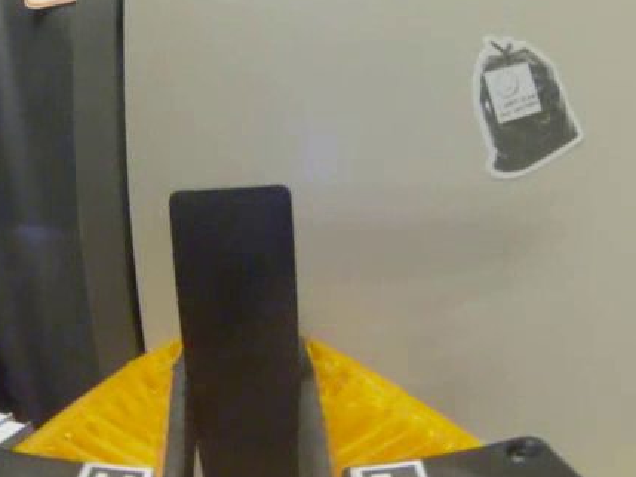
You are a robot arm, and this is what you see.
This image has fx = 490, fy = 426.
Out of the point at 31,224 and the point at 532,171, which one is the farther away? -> the point at 31,224
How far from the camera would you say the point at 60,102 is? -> 75.0 centimeters
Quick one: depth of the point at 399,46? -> 13.0 centimeters
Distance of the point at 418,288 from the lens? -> 14.5 centimeters
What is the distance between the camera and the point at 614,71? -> 13.3 centimeters
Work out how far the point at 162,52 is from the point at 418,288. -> 11.2 centimeters
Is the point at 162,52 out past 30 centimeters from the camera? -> nope
